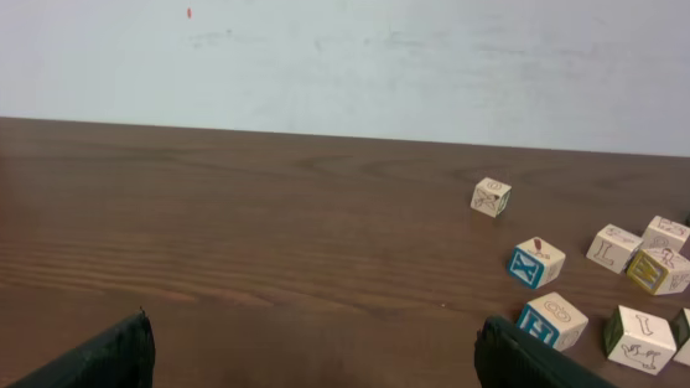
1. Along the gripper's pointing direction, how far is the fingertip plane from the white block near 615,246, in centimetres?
23.8 cm
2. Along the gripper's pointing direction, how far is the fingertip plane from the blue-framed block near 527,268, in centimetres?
21.5 cm
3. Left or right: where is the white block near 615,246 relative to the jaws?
right
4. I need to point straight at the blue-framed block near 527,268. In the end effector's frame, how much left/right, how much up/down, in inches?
right 7.3 in / down 5.4 in
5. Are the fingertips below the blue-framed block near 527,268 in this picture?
yes
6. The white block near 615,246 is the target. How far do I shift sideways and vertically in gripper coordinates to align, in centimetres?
right 27.5 cm / down 13.0 cm
